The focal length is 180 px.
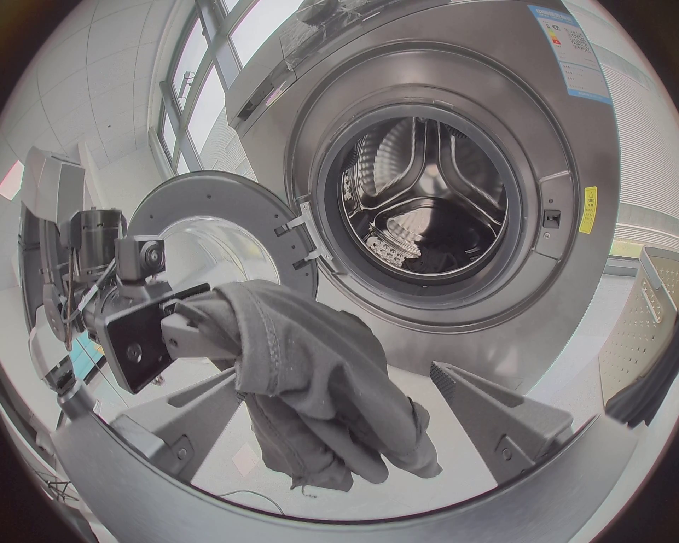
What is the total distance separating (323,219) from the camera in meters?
0.33

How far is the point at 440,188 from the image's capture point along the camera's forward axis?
42.5cm

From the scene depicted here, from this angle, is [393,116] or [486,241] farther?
[486,241]

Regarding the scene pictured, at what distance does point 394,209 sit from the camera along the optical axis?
1.804 feet

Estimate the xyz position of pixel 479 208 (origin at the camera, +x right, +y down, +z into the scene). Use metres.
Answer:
(0.365, -0.165, 0.397)

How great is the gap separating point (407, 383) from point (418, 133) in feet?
2.24

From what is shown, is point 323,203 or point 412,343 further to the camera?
point 412,343

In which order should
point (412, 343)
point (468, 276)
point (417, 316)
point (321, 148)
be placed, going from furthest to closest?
point (412, 343) → point (417, 316) → point (468, 276) → point (321, 148)

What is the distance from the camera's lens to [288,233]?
33.0cm

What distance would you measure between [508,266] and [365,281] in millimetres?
252

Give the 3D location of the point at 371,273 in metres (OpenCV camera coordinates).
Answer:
(0.065, 0.003, 0.381)

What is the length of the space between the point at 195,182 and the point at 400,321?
48.3 cm

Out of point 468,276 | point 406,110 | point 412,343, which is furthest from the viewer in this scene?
point 412,343

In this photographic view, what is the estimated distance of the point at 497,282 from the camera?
0.21m

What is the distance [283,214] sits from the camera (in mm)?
319

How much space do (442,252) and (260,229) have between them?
406 mm

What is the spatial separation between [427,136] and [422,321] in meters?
0.43

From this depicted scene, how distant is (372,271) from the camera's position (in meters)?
0.39

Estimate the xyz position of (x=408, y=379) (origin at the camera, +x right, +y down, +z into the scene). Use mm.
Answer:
(204, 322, 478)

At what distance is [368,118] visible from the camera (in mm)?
184

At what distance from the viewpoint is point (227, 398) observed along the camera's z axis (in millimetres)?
64

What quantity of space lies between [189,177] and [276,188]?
17.0 cm

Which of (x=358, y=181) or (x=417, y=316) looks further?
(x=358, y=181)
